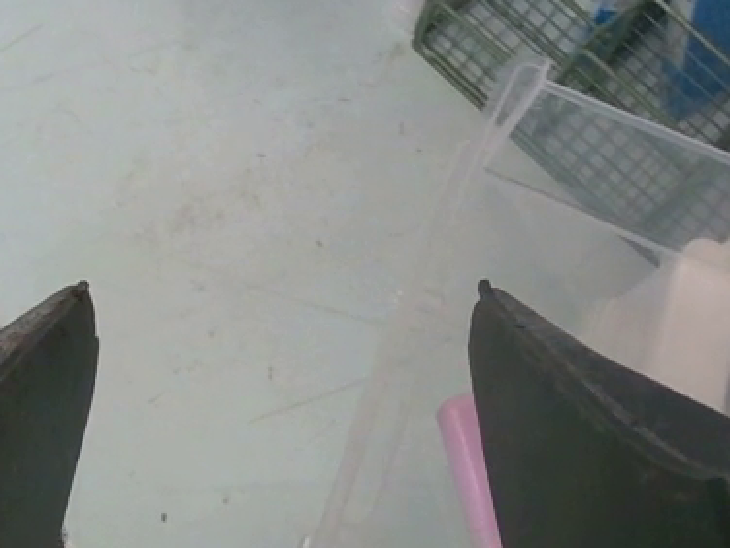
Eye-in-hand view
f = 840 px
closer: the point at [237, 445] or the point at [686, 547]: the point at [686, 547]
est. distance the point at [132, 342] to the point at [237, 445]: 72 mm
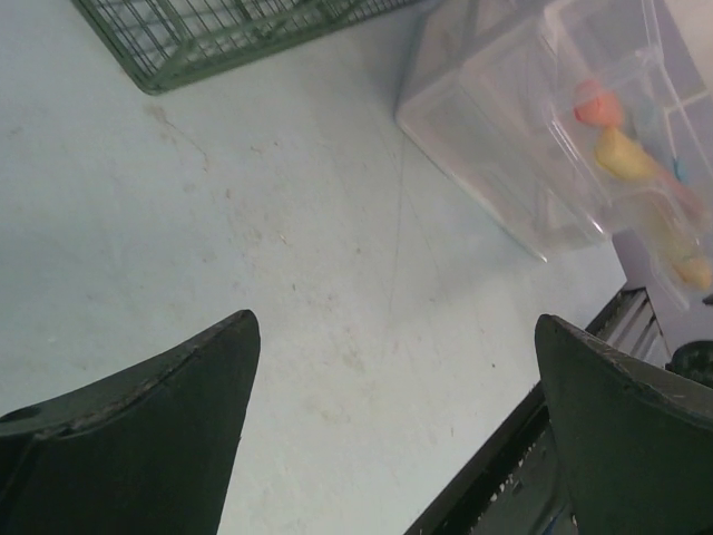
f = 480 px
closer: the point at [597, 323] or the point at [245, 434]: the point at [245, 434]
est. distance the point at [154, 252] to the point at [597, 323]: 516 mm
